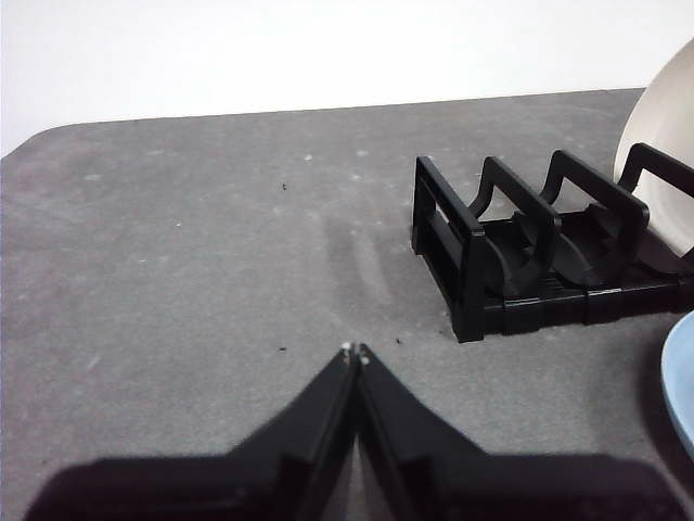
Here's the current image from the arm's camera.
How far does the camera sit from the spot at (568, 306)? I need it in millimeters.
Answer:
The estimated depth of the spot at (568, 306) from the camera is 310 millimeters.
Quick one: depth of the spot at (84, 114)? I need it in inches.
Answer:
The spot at (84, 114) has a depth from the camera of 28.1 inches.
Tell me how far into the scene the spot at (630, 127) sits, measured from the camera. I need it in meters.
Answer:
From the viewpoint of this photo, the spot at (630, 127) is 0.410 meters away.
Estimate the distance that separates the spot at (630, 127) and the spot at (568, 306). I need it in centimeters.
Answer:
Straight-line distance, the spot at (630, 127) to the spot at (568, 306): 19.6 centimeters.
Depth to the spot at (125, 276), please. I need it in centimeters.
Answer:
The spot at (125, 276) lies at roughly 37.7 centimeters from the camera.
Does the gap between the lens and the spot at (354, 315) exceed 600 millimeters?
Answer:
No.
